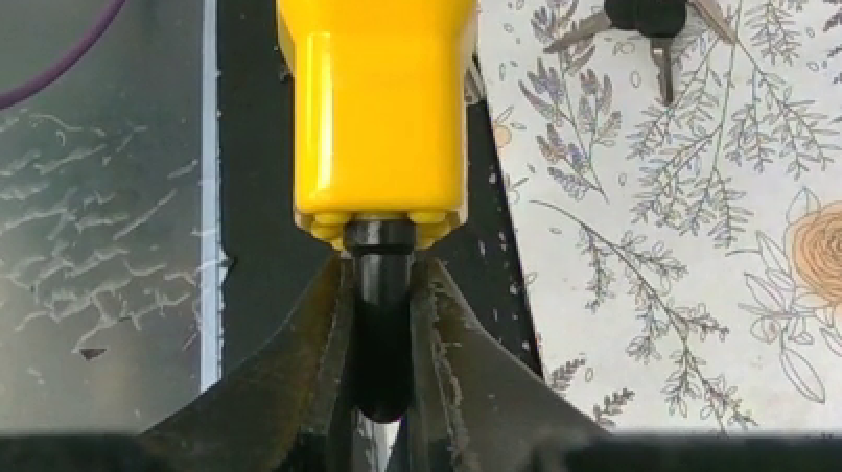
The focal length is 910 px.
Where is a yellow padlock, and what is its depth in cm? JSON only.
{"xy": [377, 17], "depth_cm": 12.0}
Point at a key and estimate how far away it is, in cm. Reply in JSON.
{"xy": [617, 7], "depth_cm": 38.9}
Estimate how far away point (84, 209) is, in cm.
41.6
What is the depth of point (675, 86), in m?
0.37
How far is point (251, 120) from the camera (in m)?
0.41
